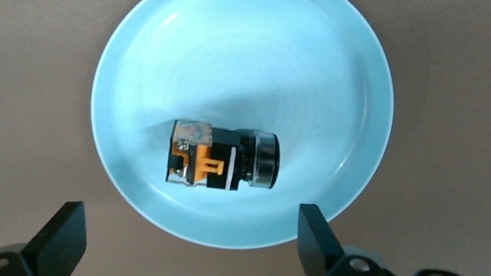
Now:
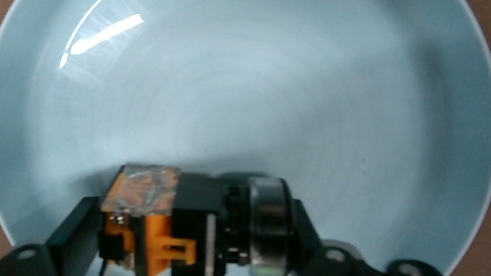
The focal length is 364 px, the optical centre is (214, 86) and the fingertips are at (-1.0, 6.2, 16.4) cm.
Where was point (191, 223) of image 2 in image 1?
[222, 151]
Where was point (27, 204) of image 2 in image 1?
[111, 139]
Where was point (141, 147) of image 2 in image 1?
[184, 108]
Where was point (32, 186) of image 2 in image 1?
[113, 129]
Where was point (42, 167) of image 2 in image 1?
[120, 117]
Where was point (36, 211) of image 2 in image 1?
[116, 144]
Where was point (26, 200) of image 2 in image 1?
[110, 137]
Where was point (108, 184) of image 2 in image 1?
[170, 129]
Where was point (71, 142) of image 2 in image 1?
[139, 102]
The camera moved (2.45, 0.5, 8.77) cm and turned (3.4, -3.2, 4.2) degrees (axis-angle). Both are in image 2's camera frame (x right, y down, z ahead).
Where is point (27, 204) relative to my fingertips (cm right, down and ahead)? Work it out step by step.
Same point in image 1: (111, 139)
Lens distortion: small
Without the rotation = (111, 139) rotated by (-3.4, 3.2, -4.2) degrees = (137, 167)
Parallax in x = 137 − 27 = 110 px
Pixels from centre = 137 − 214 = -77 px
Depth = (focal length × move right − pixels from centre × move ahead) ÷ parallax = (364 × 2.45 − (-77) × 8.77) ÷ 110 = (891.8 − (-675.29)) ÷ 110 = 1567.09 ÷ 110 = 14.2 cm
Right of the camera = (x − centre x) × depth ÷ focal length = (27 − 214) × 14.2 ÷ 364 = -7.3 cm
Down from the camera = (y − centre y) × depth ÷ focal length = (204 − 86) × 14.2 ÷ 364 = 4.6 cm
Offset = (right, down, depth) − fingertips = (-7.3, 4.6, 14.2) − (-1.0, 6.2, 16.4) = (-6.3, -1.6, -2.2) cm
Would closing now pinch that exact spot? no
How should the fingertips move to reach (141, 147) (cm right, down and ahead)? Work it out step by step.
Same point in image 1: (184, 108)
Lens distortion: small
Without the rotation = (184, 108) rotated by (-3.4, 3.2, -4.2) degrees = (207, 131)
Parallax in x = 207 − 141 = 66 px
Pixels from centre = 207 − 214 = -7 px
Depth = (focal length × move right − pixels from centre × move ahead) ÷ parallax = (364 × 2.45 − (-7) × 8.77) ÷ 66 = (891.8 − (-61.39)) ÷ 66 = 953.19 ÷ 66 = 14.4 cm
Right of the camera = (x − centre x) × depth ÷ focal length = (141 − 214) × 14.4 ÷ 364 = -2.9 cm
Down from the camera = (y − centre y) × depth ÷ focal length = (147 − 86) × 14.4 ÷ 364 = 2.4 cm
Offset = (right, down, depth) − fingertips = (-2.9, 2.4, 14.4) − (-1.0, 6.2, 16.4) = (-1.9, -3.8, -2.0) cm
Would closing now pinch that exact spot? no
